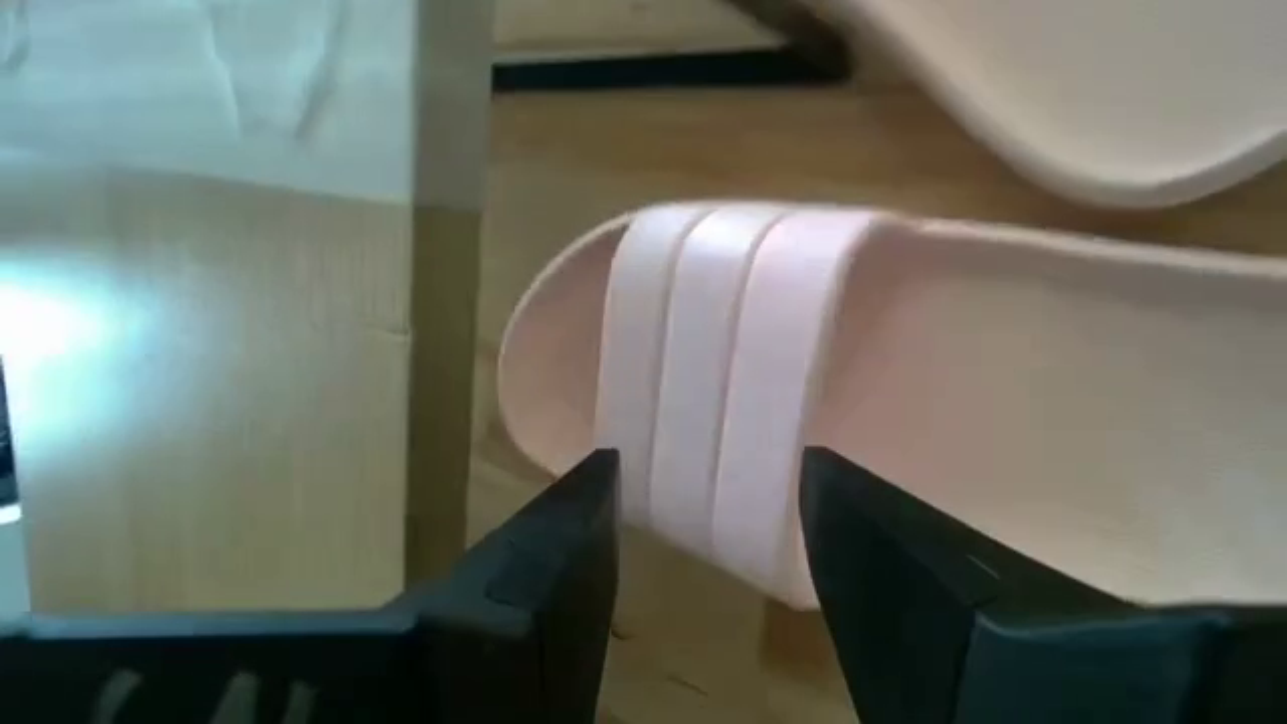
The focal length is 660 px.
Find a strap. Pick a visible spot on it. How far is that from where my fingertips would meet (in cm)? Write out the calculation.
Where the fingertips would meet: at (717, 475), depth ≈ 10.9 cm
Strap: at (811, 244), depth ≈ 15.2 cm
Ahead = object depth − fingertip depth = 15.2 − 10.9 = 4.3 cm
Right of the fingertips ≈ 2.6 cm
Down from the fingertips ≈ -4.7 cm
Straight-line distance = √(ahead² + right² + down²) = √(4.3² + 2.6² + (-4.7)²) = 6.9 cm
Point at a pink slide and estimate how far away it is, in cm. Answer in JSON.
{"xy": [1038, 371], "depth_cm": 17.4}
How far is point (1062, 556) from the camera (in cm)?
17.3
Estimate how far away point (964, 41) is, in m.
0.175
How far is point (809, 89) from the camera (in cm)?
19.8
